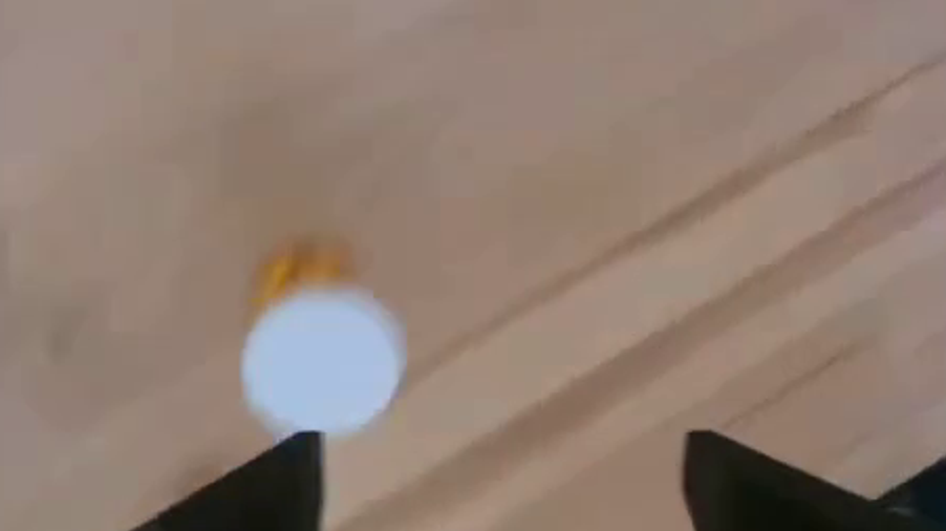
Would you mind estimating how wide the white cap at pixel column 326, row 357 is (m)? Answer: That'd be about 0.047 m.
